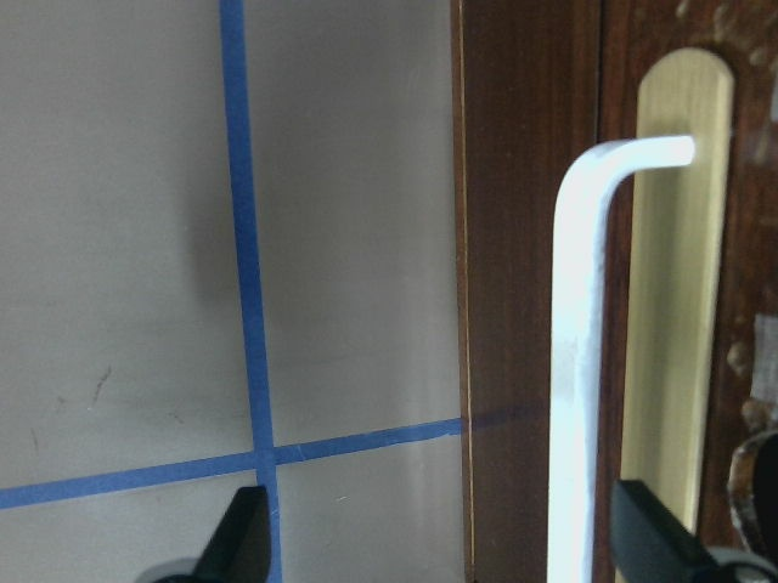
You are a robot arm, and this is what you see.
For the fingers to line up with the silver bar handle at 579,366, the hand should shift four centimetres right.
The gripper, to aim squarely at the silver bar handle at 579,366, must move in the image up.
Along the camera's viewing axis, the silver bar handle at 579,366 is fifteen centimetres out.
